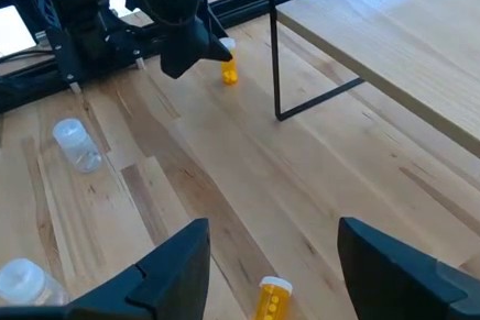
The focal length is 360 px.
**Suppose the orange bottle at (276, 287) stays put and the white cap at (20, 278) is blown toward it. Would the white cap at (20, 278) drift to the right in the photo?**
yes

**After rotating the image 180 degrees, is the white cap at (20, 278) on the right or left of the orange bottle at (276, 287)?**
right

